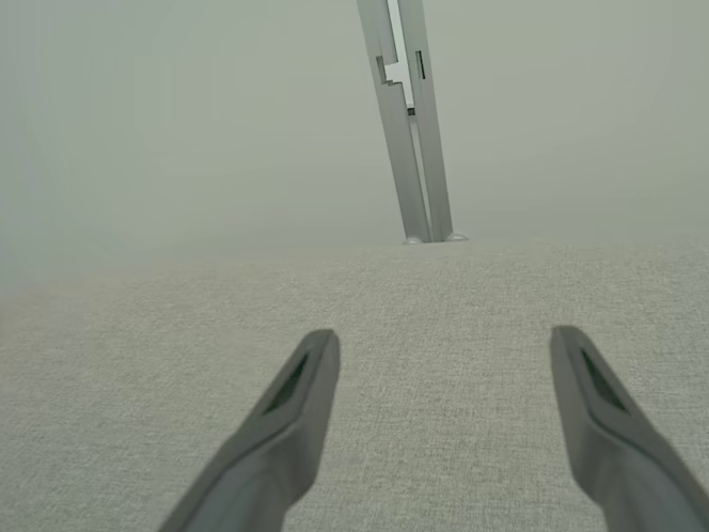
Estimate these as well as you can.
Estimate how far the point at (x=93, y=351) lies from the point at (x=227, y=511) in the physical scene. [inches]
15.7
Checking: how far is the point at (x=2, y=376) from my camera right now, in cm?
42.4
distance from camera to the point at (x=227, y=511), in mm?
69
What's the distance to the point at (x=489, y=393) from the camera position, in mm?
272
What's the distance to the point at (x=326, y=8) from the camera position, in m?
0.722
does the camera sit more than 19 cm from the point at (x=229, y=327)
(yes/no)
yes
